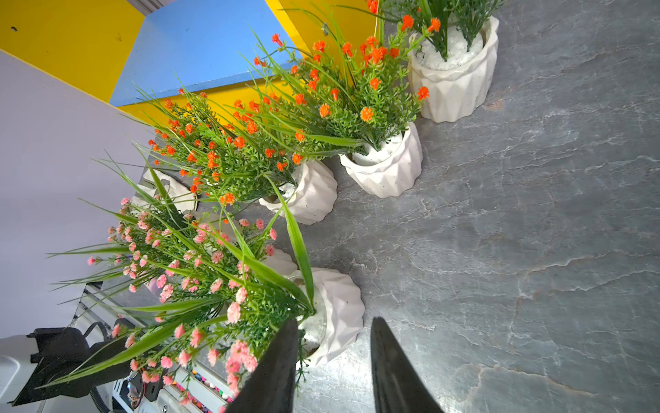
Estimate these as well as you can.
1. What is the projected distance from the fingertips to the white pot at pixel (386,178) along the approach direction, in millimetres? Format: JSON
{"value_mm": 172}
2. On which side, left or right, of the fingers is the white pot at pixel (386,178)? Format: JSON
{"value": "right"}
